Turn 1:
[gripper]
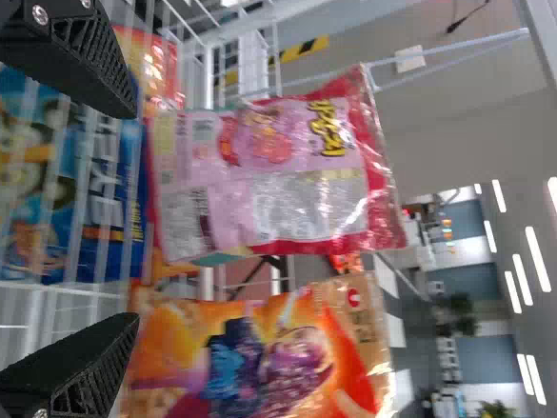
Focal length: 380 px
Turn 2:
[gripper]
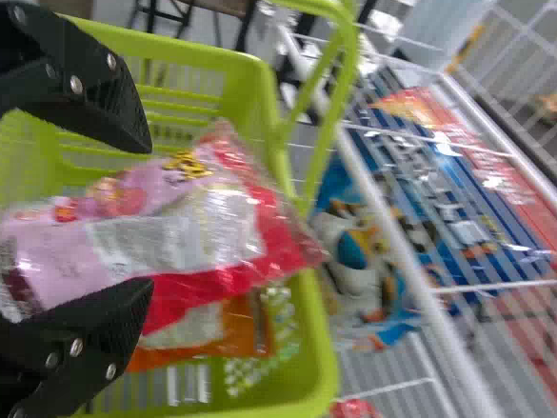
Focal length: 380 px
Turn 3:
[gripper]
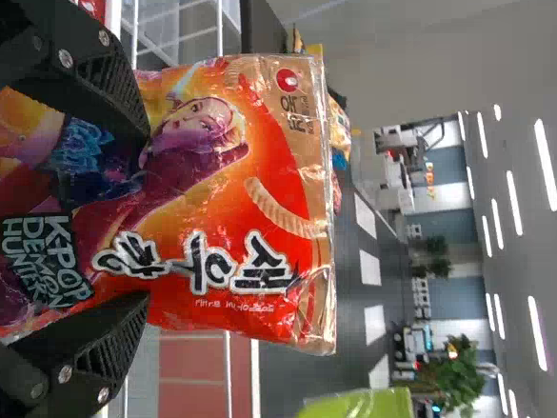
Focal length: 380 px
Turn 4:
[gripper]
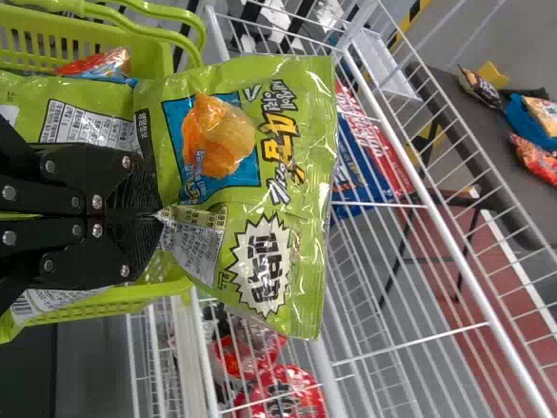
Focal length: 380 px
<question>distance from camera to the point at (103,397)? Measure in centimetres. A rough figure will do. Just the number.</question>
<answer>105</answer>
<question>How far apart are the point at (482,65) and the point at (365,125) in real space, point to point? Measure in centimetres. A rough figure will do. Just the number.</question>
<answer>142</answer>
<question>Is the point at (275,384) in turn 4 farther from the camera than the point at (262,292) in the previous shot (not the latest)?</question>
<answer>yes</answer>
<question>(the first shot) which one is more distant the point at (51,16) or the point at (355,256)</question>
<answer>point at (355,256)</answer>
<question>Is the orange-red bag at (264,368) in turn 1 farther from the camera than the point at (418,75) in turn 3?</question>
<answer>no</answer>
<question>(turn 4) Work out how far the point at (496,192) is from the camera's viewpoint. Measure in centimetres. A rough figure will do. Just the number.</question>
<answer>107</answer>
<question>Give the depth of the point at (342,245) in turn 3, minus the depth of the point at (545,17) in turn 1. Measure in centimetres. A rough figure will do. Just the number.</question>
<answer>486</answer>
